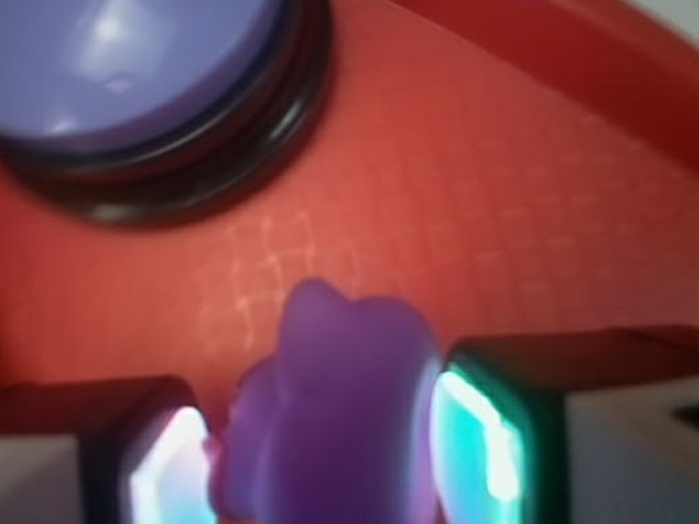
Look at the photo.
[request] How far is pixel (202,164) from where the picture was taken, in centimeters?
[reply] approx. 8.3 centimeters
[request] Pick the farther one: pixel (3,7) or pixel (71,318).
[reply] pixel (71,318)
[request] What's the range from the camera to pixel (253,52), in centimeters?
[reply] approx. 7.5 centimeters
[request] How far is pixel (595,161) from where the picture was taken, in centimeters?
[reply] approx. 10.3 centimeters
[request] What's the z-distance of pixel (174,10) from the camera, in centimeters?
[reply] approx. 6.9 centimeters
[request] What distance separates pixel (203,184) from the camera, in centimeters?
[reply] approx. 8.7 centimeters
